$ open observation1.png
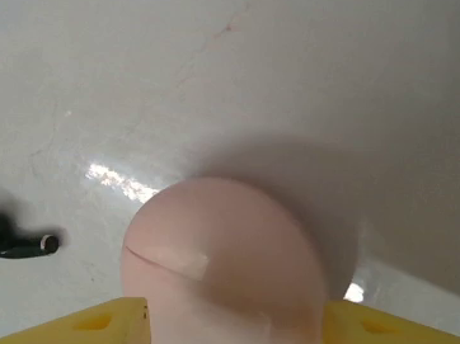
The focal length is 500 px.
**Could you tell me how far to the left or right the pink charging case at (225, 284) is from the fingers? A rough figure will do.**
left: 2 millimetres

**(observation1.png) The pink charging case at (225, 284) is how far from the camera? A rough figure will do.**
98 millimetres

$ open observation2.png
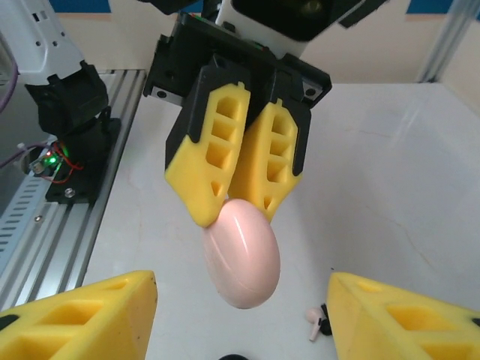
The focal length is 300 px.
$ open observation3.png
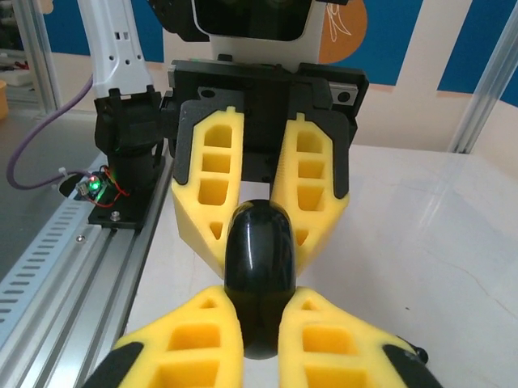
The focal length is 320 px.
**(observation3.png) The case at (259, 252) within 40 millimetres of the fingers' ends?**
yes

